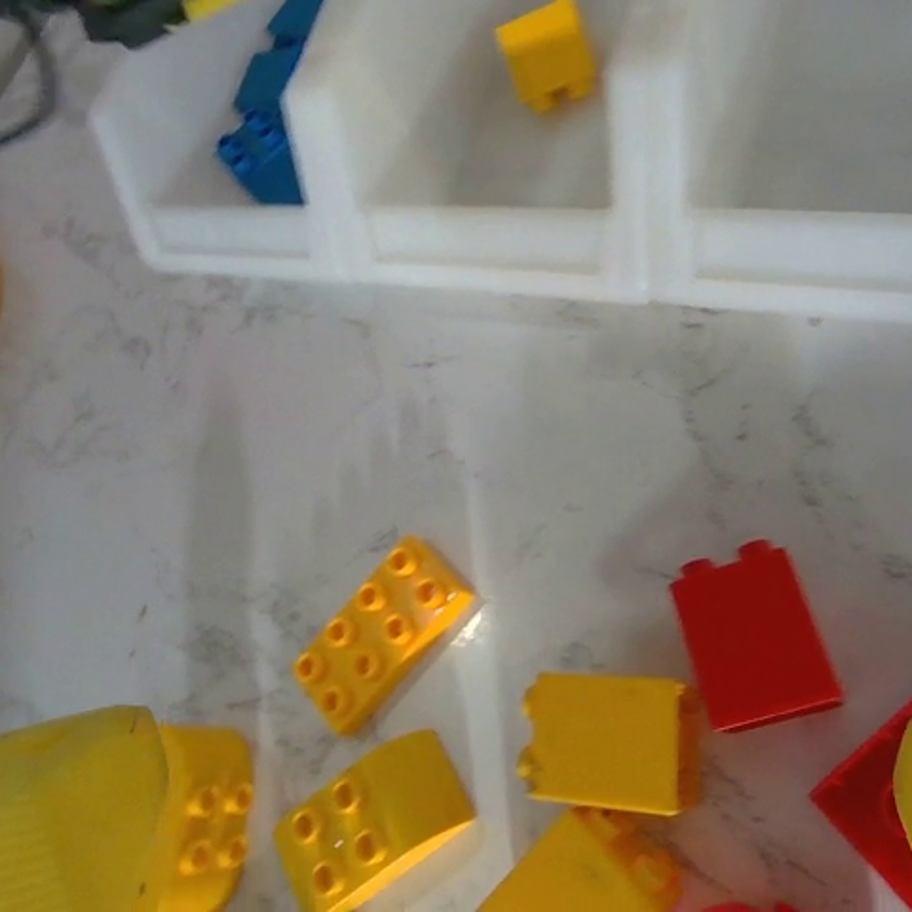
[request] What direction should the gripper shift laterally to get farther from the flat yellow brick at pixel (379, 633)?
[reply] Right.
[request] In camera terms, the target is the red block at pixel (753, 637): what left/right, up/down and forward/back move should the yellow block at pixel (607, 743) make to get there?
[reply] Right: 0.036 m, up: 0.028 m, back: 0.005 m.
